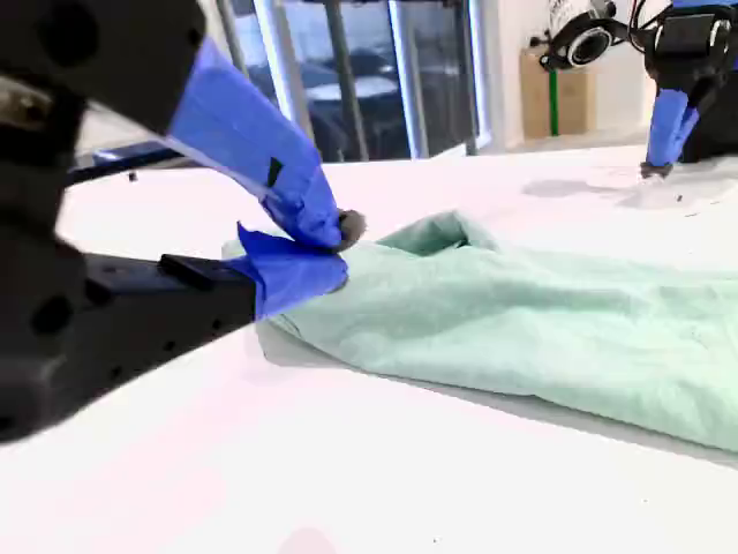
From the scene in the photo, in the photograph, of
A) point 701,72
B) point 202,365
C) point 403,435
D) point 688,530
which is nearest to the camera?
point 688,530

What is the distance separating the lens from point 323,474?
0.499 feet

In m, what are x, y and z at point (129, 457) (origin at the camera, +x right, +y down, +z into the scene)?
(-0.091, 0.072, 0.175)

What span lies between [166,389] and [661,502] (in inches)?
7.30

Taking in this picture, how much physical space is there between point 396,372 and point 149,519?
9.5 cm

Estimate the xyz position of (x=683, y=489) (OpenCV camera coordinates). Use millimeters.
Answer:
(74, 63, 130)

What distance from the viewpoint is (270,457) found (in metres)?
0.163

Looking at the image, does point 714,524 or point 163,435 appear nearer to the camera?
point 714,524

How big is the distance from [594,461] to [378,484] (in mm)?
62

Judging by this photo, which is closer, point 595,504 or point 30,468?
point 595,504

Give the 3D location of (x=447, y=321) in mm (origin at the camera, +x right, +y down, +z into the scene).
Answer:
(23, 26, 212)

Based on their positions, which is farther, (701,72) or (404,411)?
(701,72)

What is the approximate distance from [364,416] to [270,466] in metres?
0.035

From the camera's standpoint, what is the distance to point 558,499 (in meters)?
0.132

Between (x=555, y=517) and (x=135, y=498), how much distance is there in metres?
0.123

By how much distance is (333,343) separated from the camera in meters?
0.221

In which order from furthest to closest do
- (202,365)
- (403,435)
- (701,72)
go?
(701,72) → (202,365) → (403,435)

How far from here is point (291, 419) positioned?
181mm

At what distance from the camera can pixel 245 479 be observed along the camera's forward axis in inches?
6.11

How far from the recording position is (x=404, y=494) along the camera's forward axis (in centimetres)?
14.0

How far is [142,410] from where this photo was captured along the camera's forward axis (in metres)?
0.201

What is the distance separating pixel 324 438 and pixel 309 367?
0.051 meters

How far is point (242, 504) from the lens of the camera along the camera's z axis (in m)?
0.146
